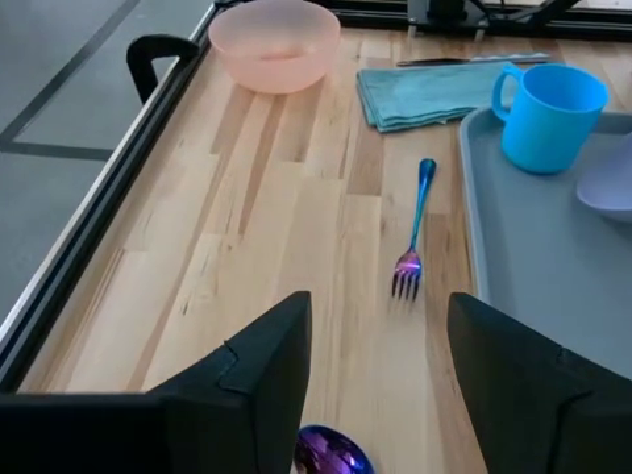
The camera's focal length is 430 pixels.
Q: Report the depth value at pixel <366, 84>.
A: 0.588 m.
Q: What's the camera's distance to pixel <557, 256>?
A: 0.394 m.
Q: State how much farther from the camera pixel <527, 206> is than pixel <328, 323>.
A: 0.067 m.
